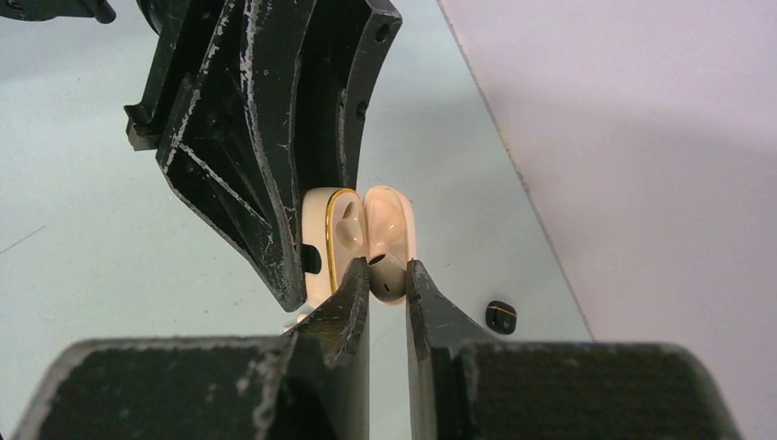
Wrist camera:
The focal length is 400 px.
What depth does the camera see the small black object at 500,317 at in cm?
The z-distance from the camera to the small black object at 500,317 is 56.8 cm.
